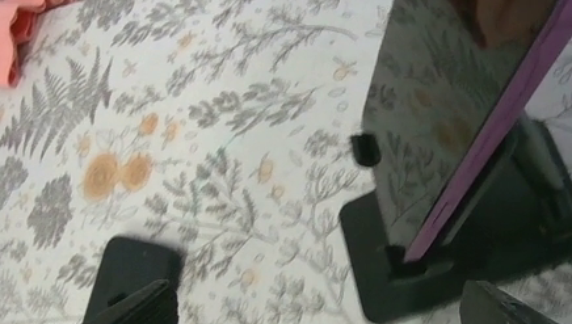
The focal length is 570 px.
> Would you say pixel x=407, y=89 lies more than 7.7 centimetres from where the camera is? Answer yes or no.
yes
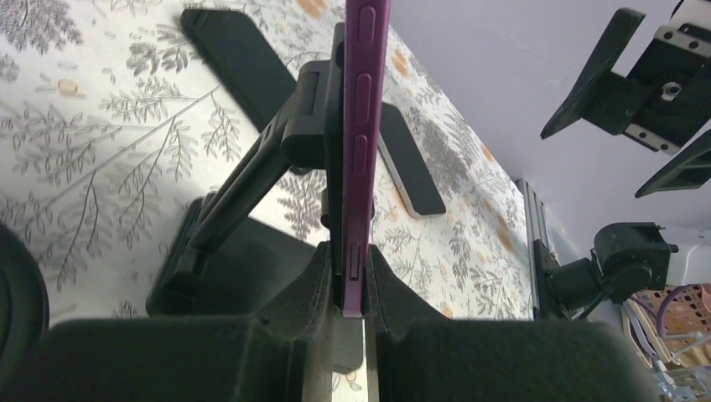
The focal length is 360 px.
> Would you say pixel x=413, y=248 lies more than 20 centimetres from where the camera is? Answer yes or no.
yes
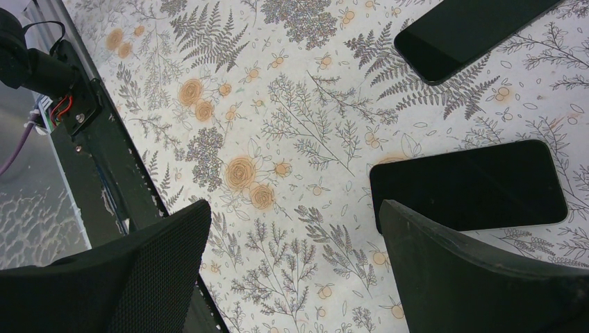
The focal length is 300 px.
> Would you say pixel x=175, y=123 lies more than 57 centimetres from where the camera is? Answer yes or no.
no
